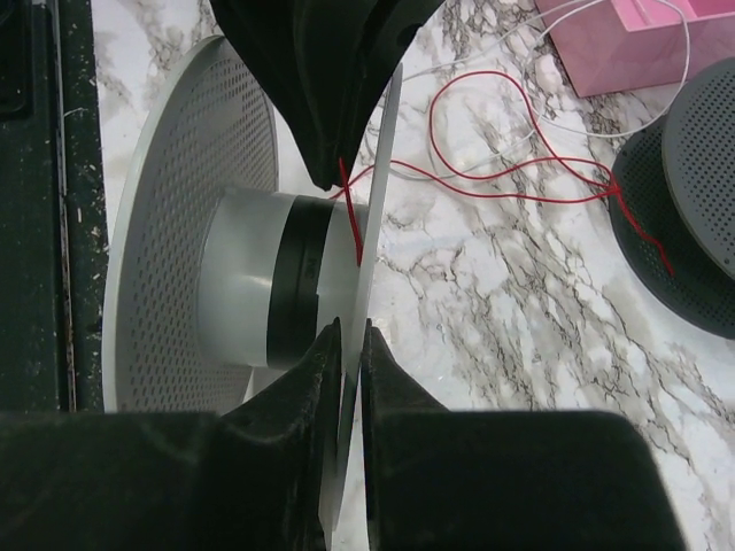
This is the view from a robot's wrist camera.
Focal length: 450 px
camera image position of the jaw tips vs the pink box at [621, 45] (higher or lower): lower
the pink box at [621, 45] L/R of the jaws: right
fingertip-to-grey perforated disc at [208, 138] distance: 3.5 inches
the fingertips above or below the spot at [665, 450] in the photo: above
